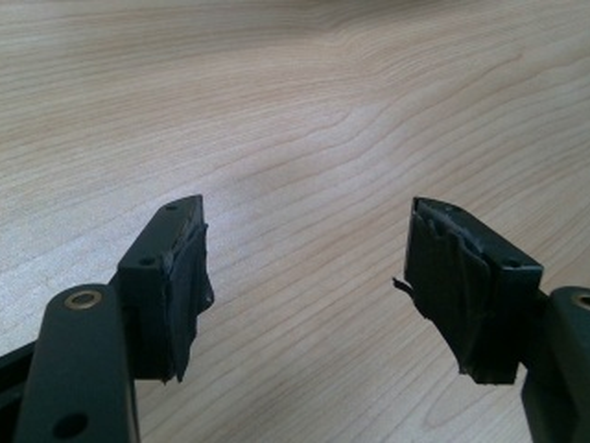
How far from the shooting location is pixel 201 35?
17.6 centimetres

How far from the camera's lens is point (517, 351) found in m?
0.08

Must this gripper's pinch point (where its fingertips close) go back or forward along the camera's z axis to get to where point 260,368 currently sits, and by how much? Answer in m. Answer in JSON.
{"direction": "forward", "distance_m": 0.025}

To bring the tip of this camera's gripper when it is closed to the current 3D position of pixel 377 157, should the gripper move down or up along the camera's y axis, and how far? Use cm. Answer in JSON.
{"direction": "up", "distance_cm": 3.7}

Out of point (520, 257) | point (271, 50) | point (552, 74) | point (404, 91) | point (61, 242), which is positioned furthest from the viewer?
point (552, 74)

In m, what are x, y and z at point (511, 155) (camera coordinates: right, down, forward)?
(0.122, -0.037, 0.233)

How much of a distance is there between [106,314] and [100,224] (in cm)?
7.9

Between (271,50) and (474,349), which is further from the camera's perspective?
(271,50)

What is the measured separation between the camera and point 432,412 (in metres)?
0.16

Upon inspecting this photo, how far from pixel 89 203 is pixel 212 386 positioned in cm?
7.5

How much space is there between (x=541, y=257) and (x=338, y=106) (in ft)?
0.43

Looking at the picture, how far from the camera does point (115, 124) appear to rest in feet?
0.48

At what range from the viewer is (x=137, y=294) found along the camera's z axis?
71 mm

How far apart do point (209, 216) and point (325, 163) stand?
60 millimetres

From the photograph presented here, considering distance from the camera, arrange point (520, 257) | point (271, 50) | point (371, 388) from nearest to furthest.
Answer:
point (520, 257) < point (371, 388) < point (271, 50)

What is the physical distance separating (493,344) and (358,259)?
9.2 cm

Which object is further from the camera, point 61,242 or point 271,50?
point 271,50

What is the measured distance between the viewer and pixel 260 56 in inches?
7.31

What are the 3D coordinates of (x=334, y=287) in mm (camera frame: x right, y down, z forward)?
(15, 26, 160)

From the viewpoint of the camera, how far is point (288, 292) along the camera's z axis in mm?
151

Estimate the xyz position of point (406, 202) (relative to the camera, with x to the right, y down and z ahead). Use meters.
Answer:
(0.052, -0.009, 0.190)

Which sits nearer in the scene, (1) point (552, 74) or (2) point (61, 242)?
(2) point (61, 242)

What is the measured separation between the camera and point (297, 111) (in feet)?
0.60

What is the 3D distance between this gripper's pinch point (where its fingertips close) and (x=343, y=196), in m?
0.07

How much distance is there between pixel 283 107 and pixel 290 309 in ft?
0.29

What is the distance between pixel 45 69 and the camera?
14.2 centimetres

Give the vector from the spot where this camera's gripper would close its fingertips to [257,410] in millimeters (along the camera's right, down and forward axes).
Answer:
(-15, 57, 20)
